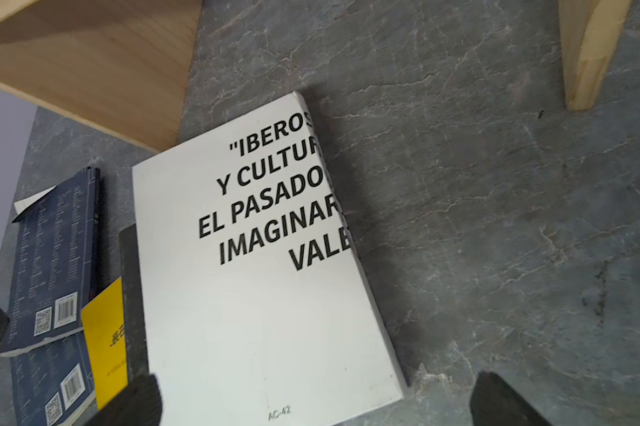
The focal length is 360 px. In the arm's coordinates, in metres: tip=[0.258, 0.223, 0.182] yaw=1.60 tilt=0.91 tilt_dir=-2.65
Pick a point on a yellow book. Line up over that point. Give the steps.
Yellow book: at (109, 315)
Spot straight below the gripper: (443, 346)
Gap right in the picture ≈ -0.311 m
Gap up in the picture ≈ 0.020 m
Picture right, in the arm's axes = (cos(yaw), sin(yaw)) = (cos(1.60), sin(1.60)) = (-0.029, 1.000)
Picture up, in the arm's axes = (-sin(yaw), cos(yaw)) = (-1.000, -0.029)
Move = gap right × picture right + gap up × picture up = -0.311 × (-0.029, 1.000) + 0.020 × (-1.000, -0.029) = (-0.011, -0.312) m
Target = tip + move = (0.258, 0.223) + (-0.011, -0.312) = (0.247, -0.089) m
Length of the move = √((-0.011)² + (-0.312)²) = 0.312 m
Lined up to begin with (within 0.02 m)? 0.312 ≥ 0.02, so no
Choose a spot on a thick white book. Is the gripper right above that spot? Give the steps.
Thick white book: at (271, 359)
Spot straight below the gripper: (443, 346)
Gap right in the picture ≈ -0.092 m
Gap up in the picture ≈ -0.006 m
Picture right, in the arm's axes = (cos(yaw), sin(yaw)) = (cos(1.60), sin(1.60)) = (-0.029, 1.000)
Picture up, in the arm's axes = (-sin(yaw), cos(yaw)) = (-1.000, -0.029)
Move = gap right × picture right + gap up × picture up = -0.092 × (-0.029, 1.000) + (-0.006) × (-1.000, -0.029) = (0.009, -0.092) m
Target = tip + move = (0.258, 0.223) + (0.009, -0.092) = (0.267, 0.131) m
Length of the move = √(0.009² + (-0.092)²) = 0.092 m
Lined up (within 0.02 m)? 0.092 ≥ 0.02, so no
